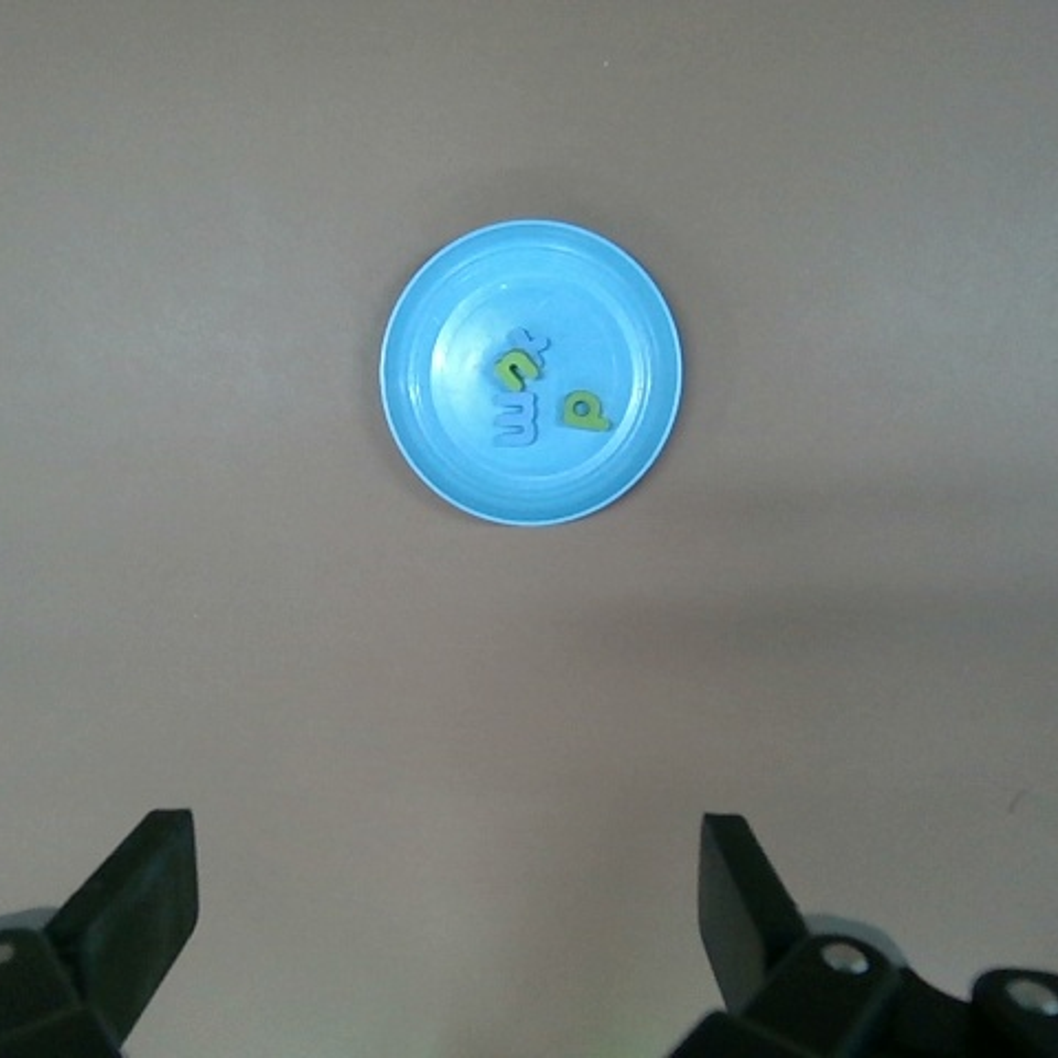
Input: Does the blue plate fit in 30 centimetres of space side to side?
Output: Yes
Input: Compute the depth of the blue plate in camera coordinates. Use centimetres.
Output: 57.8 centimetres
